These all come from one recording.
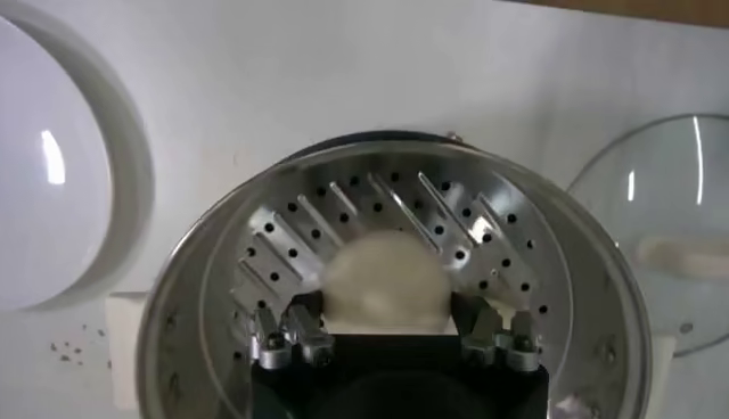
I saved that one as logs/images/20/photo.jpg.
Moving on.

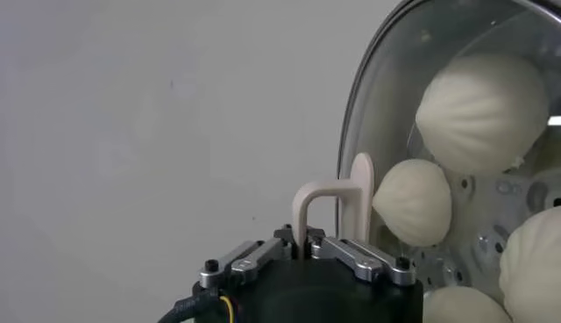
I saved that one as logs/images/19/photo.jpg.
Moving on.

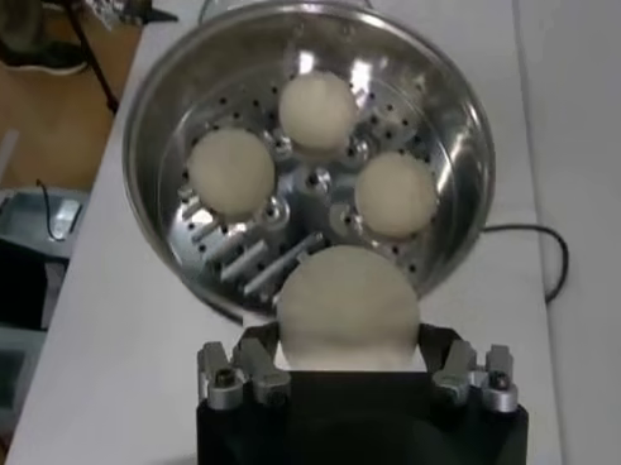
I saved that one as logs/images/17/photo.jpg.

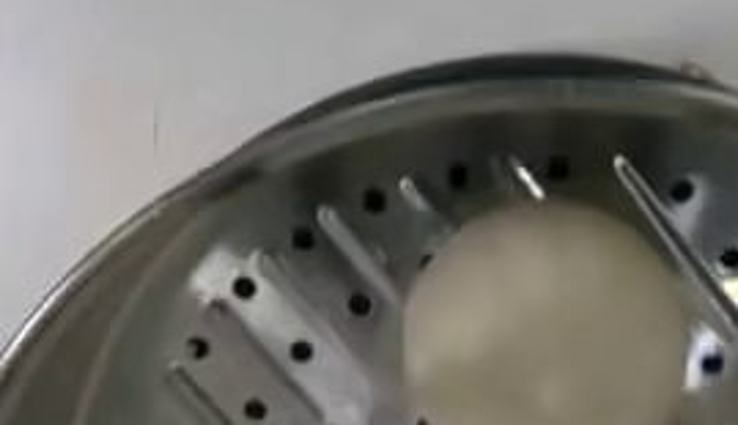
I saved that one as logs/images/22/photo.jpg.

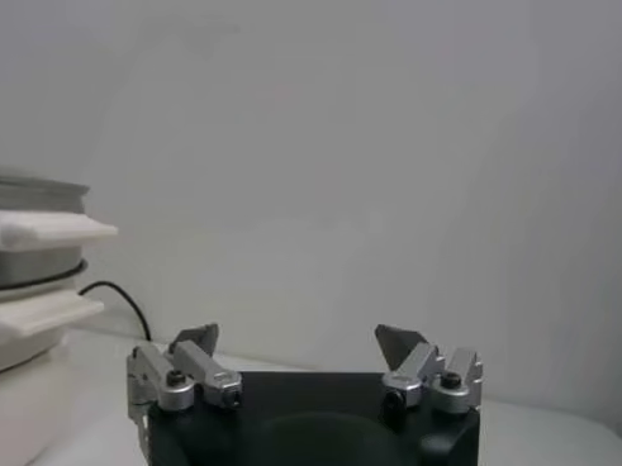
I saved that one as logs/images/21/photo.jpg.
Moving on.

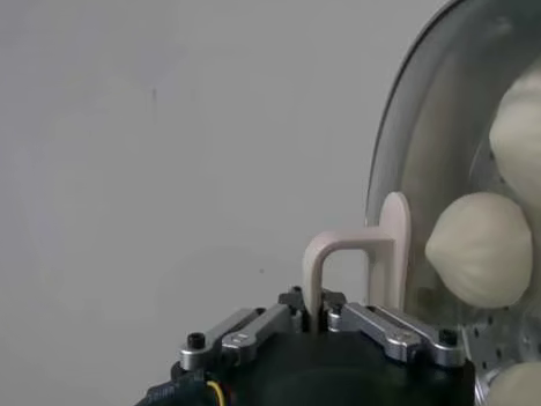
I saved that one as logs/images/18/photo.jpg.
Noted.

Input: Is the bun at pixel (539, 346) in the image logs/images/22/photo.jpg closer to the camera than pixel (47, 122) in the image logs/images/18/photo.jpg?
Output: Yes
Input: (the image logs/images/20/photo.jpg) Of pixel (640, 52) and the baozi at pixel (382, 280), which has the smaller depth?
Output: baozi at pixel (382, 280)
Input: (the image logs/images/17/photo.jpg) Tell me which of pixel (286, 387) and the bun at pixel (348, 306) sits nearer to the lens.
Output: pixel (286, 387)
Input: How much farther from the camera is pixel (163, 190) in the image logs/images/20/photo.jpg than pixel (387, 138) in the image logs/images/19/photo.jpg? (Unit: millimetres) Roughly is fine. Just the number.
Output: 115
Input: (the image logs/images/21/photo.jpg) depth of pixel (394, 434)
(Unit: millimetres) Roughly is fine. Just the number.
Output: 132
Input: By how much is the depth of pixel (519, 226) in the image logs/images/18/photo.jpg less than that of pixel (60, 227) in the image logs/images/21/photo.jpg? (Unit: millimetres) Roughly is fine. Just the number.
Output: 35
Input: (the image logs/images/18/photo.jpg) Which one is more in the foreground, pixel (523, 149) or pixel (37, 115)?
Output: pixel (523, 149)
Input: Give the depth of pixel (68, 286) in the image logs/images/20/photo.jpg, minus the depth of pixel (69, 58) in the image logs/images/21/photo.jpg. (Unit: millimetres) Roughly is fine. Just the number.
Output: -193
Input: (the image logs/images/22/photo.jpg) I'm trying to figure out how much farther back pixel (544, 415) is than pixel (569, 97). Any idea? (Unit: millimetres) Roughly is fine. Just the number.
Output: 36
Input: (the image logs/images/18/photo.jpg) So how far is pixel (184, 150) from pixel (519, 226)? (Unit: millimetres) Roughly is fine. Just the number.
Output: 375
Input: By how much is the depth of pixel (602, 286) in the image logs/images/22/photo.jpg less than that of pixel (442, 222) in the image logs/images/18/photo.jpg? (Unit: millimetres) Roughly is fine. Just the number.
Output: 38
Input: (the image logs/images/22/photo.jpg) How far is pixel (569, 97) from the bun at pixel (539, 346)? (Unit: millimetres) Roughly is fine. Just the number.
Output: 66
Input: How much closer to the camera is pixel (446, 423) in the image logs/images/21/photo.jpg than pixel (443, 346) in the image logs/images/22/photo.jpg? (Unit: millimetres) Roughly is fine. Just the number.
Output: 83
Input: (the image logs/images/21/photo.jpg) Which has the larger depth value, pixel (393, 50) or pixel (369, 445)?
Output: pixel (393, 50)
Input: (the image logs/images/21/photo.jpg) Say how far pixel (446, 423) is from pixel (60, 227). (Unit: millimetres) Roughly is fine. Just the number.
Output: 244
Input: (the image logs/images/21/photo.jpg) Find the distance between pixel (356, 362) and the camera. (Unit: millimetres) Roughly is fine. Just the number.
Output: 565
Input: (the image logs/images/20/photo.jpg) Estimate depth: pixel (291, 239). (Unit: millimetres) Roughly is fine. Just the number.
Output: 270
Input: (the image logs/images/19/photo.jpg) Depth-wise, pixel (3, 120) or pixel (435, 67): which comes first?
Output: pixel (435, 67)
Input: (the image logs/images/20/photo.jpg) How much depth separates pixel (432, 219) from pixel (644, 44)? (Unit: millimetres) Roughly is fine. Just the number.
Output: 112
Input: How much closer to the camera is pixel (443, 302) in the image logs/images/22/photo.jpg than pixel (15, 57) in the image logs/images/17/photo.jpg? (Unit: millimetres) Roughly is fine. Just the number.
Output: 1263
